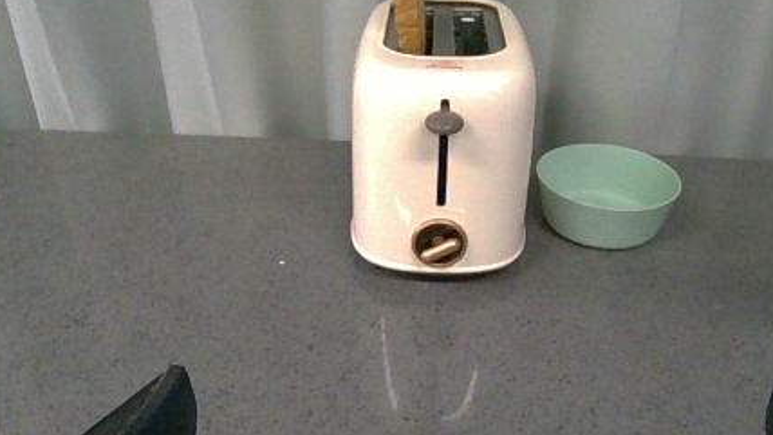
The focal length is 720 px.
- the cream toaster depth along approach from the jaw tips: 14.0in
